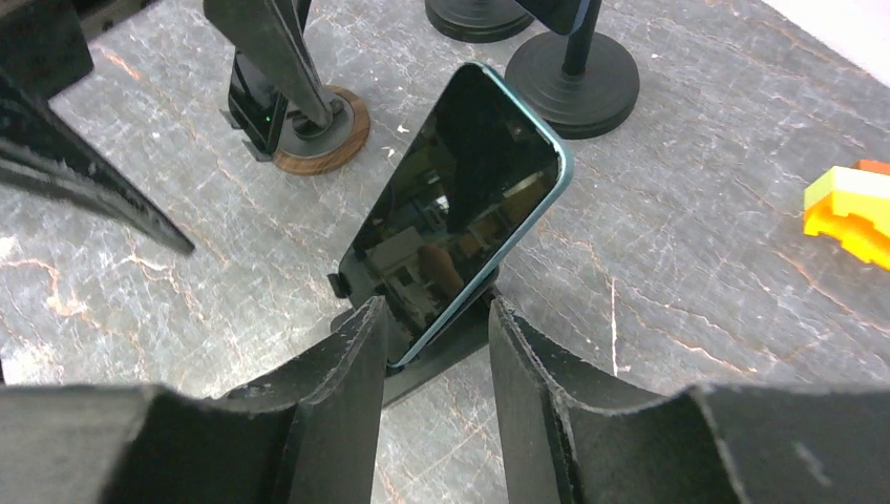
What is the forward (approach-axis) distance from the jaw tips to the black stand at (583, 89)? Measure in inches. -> 10
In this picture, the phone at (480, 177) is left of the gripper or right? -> right
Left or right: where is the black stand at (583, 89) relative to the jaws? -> right
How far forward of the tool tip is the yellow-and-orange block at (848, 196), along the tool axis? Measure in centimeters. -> 14
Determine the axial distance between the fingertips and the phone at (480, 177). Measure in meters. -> 0.06
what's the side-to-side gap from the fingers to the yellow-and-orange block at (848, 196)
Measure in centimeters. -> 27 to the right
